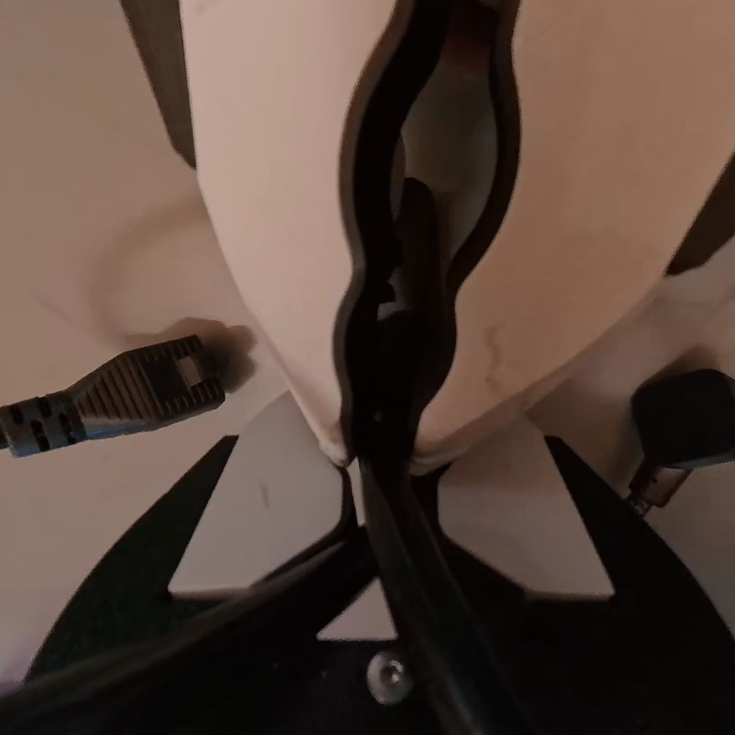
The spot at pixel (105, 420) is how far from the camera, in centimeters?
Looks like 14.1 centimeters.
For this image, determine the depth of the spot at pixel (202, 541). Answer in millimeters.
Its depth is about 69 millimeters.
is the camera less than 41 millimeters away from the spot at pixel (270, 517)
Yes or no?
no
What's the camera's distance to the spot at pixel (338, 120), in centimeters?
Around 5.0 centimeters.
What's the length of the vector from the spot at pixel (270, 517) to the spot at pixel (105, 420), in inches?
Looks like 3.8 inches.
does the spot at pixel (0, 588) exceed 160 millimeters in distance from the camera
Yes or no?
yes
